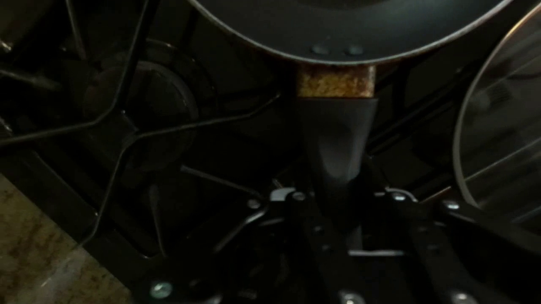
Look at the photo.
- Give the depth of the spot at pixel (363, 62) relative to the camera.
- Around 12.0 centimeters.
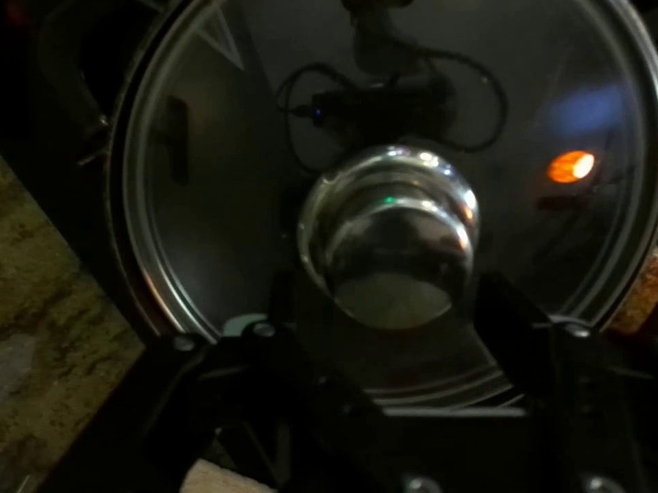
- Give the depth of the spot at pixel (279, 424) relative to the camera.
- Around 10.2 centimeters.
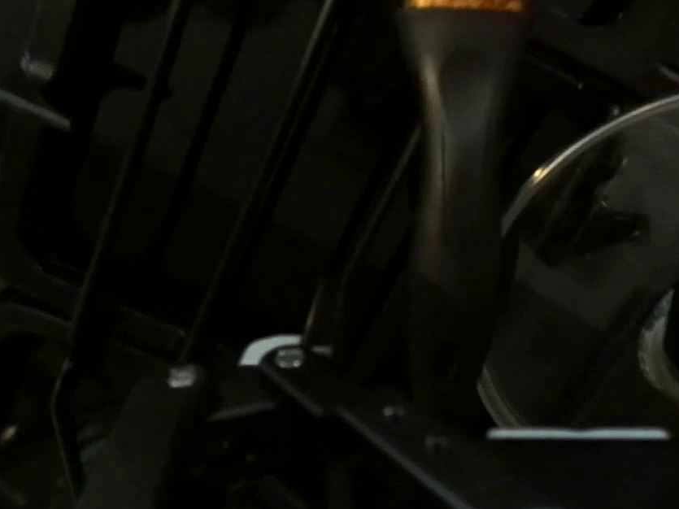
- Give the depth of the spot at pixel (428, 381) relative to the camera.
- Around 21.0 centimeters.
